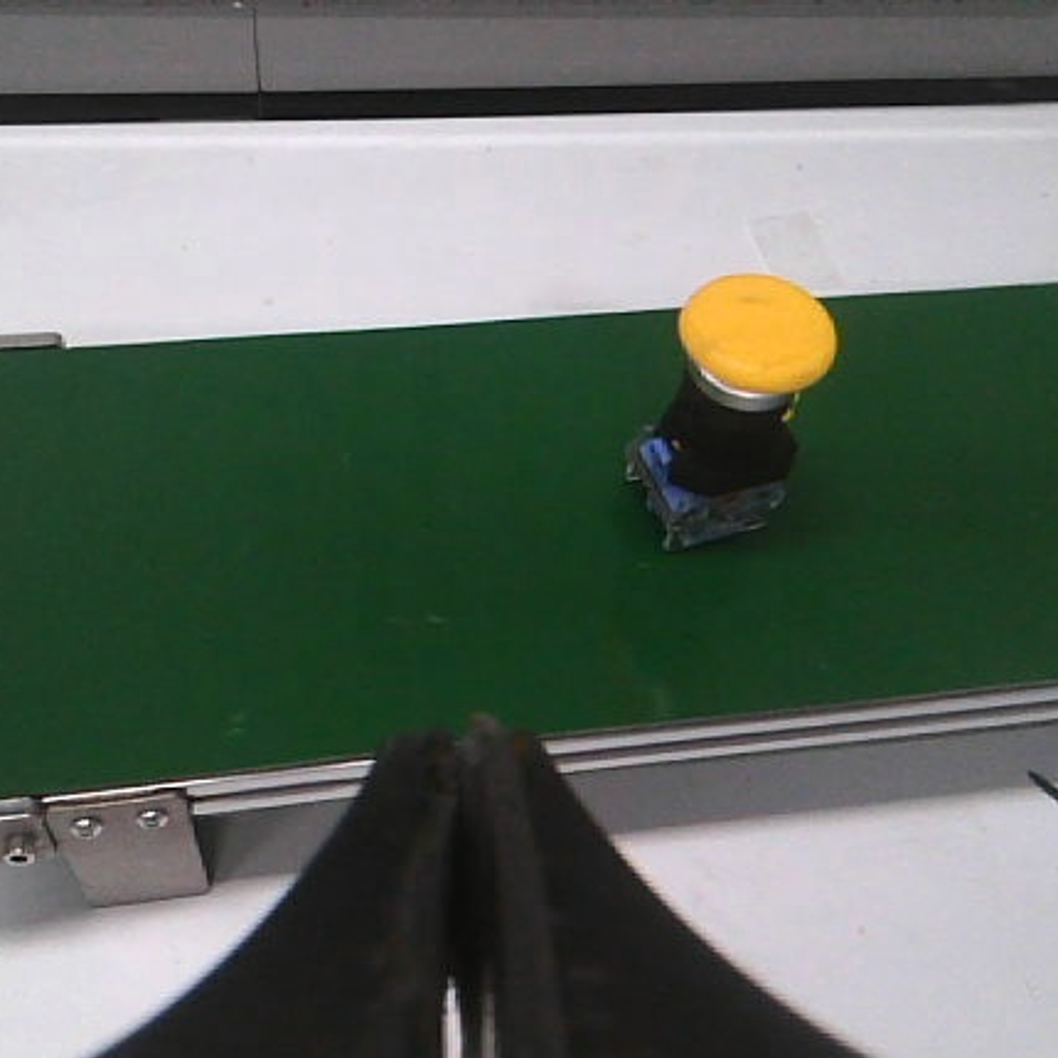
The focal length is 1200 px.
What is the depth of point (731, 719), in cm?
31.4
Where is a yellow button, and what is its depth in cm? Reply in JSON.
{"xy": [754, 330], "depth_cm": 29.5}
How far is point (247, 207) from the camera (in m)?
0.519
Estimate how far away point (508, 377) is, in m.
0.379
